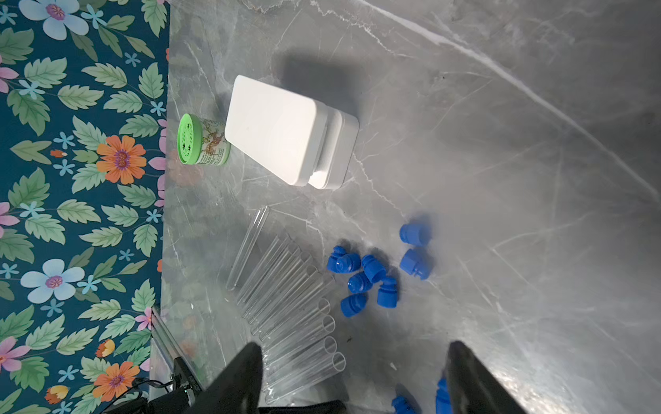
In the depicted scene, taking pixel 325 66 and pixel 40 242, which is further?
pixel 40 242

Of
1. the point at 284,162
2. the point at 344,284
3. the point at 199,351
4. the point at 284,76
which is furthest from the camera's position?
the point at 199,351

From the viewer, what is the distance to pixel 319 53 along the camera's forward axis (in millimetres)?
275

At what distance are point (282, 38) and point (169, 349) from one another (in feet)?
2.13

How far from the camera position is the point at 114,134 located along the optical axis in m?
0.63

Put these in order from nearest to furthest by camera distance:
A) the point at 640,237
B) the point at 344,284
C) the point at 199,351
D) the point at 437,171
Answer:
the point at 640,237 → the point at 437,171 → the point at 344,284 → the point at 199,351

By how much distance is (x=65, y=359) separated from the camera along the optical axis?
64.6 centimetres

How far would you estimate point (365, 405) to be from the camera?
0.766ft

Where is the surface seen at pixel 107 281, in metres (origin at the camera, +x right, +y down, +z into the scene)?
(-0.530, 0.165, 0.671)

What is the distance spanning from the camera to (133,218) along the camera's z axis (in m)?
0.68

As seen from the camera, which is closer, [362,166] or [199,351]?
[362,166]

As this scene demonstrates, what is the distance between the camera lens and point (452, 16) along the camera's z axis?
179 mm

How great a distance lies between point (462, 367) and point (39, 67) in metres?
0.81

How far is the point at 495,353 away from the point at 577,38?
17.2cm

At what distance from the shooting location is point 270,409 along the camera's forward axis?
0.819ft

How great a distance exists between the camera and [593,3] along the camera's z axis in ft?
0.42

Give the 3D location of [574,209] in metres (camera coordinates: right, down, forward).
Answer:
(0.129, 0.001, 0.133)

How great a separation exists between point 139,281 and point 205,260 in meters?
0.36

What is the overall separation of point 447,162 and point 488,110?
38mm

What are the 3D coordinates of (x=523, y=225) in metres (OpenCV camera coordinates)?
(0.113, 0.010, 0.150)

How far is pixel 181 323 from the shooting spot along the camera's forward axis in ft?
1.88

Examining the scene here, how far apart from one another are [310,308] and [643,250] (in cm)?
25.0

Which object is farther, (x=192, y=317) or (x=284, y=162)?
(x=192, y=317)
